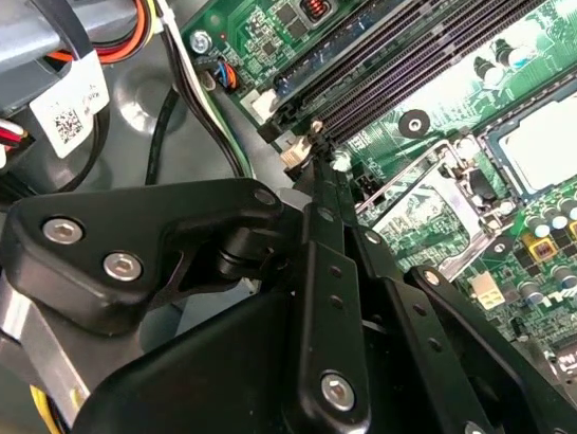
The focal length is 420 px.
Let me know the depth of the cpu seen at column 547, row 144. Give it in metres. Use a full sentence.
The cpu seen at column 547, row 144 sits 0.157 m from the camera.
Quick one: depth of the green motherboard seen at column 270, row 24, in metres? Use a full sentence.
The green motherboard seen at column 270, row 24 appears at a camera distance of 0.145 m.
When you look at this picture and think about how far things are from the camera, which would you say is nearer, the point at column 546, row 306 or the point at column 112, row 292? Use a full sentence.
Looking at the point at column 546, row 306 and the point at column 112, row 292, the camera sits closer to the point at column 112, row 292.
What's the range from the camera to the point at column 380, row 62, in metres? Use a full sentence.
In this image, the depth of the point at column 380, row 62 is roughly 0.149 m.
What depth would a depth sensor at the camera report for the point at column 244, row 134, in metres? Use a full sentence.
Relative to the camera, the point at column 244, row 134 sits at a depth of 0.176 m.
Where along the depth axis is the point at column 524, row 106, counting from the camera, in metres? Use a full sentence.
From where the picture was taken, the point at column 524, row 106 is about 0.154 m away.
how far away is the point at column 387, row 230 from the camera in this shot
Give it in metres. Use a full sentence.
From the lens, the point at column 387, row 230 is about 0.190 m away.
